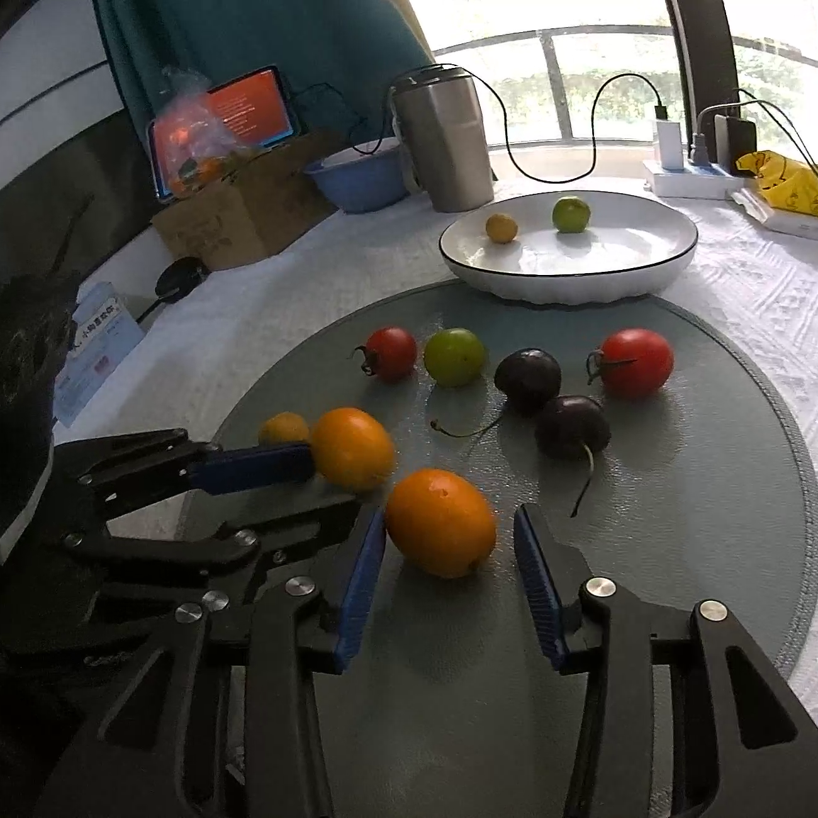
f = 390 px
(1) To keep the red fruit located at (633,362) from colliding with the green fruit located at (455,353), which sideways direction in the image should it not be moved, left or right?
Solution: left
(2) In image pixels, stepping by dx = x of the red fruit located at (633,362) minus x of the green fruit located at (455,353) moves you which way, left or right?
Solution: right
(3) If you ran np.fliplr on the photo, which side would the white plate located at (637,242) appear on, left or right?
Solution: left
